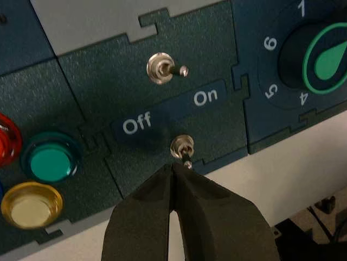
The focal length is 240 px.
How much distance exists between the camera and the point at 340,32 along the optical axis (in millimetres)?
147

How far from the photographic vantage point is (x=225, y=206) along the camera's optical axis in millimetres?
83

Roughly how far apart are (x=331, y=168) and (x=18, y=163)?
41.9 cm

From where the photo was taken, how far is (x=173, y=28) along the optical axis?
0.129m

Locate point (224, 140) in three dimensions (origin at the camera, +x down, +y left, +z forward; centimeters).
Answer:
(0.8, -3.6, 17.2)

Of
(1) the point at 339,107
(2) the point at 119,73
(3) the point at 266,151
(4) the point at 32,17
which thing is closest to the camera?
(4) the point at 32,17

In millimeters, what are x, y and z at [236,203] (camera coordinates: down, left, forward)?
(26, -22, 85)

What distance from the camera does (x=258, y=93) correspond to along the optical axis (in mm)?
166

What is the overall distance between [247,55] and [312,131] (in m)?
0.230

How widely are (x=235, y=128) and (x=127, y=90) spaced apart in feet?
0.272

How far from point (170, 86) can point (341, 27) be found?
107 millimetres

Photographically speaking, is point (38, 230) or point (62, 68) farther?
point (38, 230)

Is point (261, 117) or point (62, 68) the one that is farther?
point (261, 117)

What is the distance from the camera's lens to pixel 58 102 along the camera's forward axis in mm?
120

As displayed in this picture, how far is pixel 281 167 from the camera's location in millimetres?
335

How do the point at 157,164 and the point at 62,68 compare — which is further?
the point at 157,164

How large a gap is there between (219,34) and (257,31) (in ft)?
0.086

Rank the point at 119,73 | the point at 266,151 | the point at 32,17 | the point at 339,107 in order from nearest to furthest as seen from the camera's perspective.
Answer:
the point at 32,17 < the point at 119,73 < the point at 339,107 < the point at 266,151

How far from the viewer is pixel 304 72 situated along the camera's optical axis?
147 mm

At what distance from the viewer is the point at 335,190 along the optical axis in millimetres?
409

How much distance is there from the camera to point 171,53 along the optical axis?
13.4cm

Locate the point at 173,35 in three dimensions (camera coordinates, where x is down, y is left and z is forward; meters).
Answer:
(-0.052, 0.000, 0.130)
